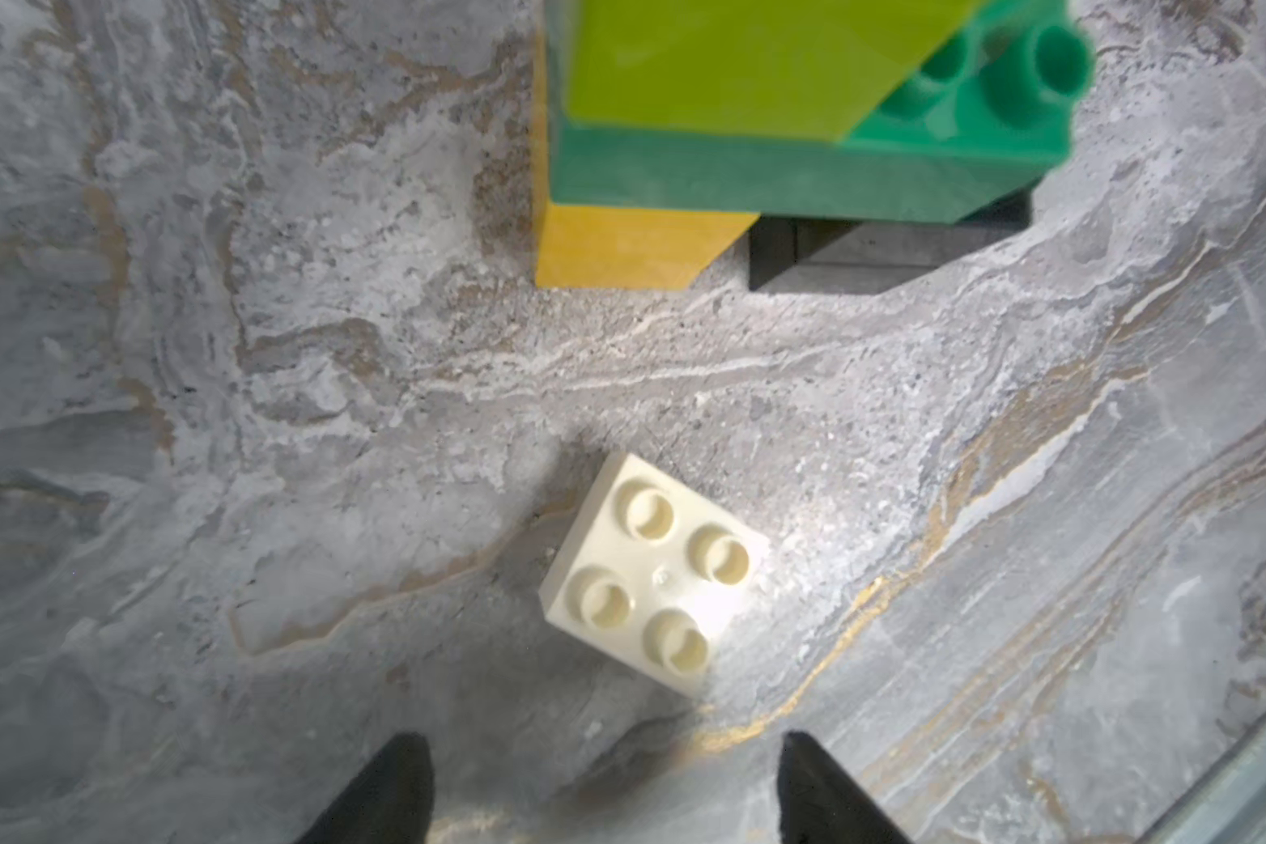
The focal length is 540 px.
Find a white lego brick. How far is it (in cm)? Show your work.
Position in the image: (646, 584)
Opposite edges: (610, 656), (696, 493)
Span in pixels = sqrt((696 - 610)^2 + (656 - 493)^2) = 184 px
Real span ≈ 3.1 cm
Distance = focal length * real span / span in pixels = 540 * 3.1 / 184 = 9.1 cm
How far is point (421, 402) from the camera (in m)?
0.11
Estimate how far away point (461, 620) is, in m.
0.11
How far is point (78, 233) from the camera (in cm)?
9.7
